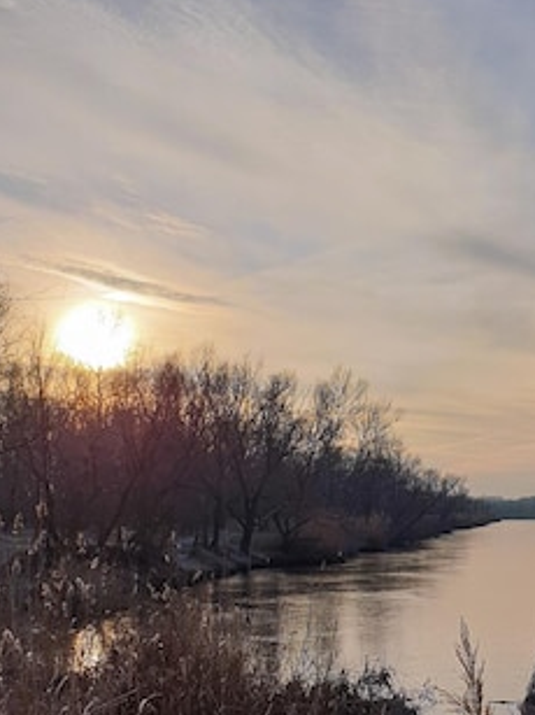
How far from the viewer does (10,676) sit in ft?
21.5

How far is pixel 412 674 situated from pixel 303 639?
158cm

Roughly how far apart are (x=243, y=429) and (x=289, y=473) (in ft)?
19.2

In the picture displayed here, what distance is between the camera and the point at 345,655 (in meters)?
14.6

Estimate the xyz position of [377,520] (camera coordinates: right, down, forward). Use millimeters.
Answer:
(6222, 9220, 57222)

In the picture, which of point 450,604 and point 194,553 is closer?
point 450,604

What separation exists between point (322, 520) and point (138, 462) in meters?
15.1

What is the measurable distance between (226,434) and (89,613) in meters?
30.0

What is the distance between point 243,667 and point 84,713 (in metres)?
2.26

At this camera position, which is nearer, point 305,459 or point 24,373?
point 24,373

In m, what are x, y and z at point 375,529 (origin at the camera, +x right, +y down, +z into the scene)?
(5.77, 9.23, 54.15)

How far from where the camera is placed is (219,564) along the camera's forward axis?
3182cm

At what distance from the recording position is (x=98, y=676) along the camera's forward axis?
721cm

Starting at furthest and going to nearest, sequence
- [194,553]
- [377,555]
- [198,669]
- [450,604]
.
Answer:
[377,555]
[194,553]
[450,604]
[198,669]

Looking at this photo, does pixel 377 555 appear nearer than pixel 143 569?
No

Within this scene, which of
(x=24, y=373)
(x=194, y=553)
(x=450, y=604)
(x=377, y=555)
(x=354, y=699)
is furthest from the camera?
(x=377, y=555)

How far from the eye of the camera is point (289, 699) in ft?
26.8

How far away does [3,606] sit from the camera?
954 centimetres

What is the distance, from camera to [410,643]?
1679 cm

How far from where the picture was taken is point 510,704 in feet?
41.5

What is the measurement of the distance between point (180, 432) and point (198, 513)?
10.4 m

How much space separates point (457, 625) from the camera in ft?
60.7

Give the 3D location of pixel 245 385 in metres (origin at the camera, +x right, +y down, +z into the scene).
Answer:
(-1.05, 1.46, 51.58)
